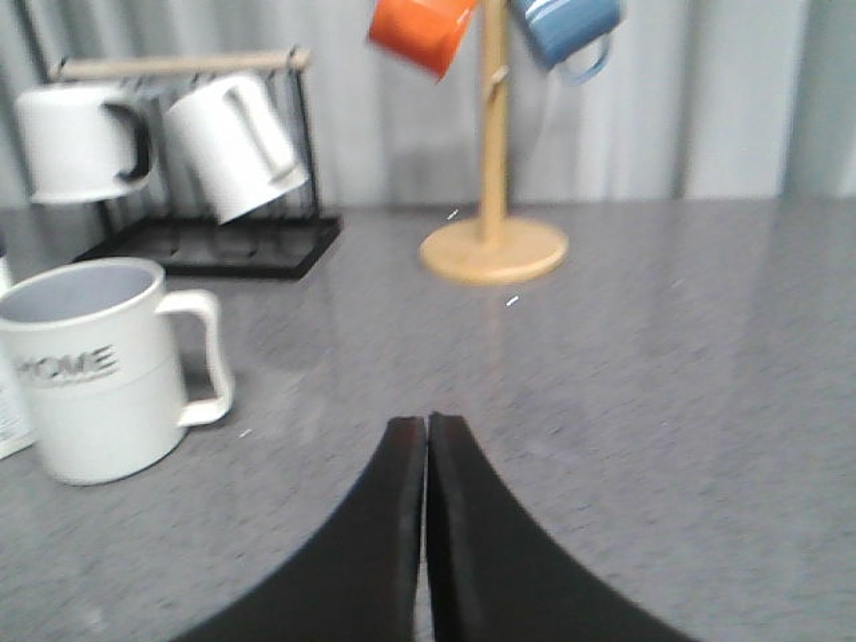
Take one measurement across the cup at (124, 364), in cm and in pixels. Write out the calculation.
Real size ≈ 12.1 cm
Opposite edges: (89, 261), (156, 460)
Apparent size = √((156 − 89)² + (460 − 261)²) = 210 px
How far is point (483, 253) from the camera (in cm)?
59.3
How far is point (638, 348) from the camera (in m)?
0.446
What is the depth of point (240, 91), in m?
0.520
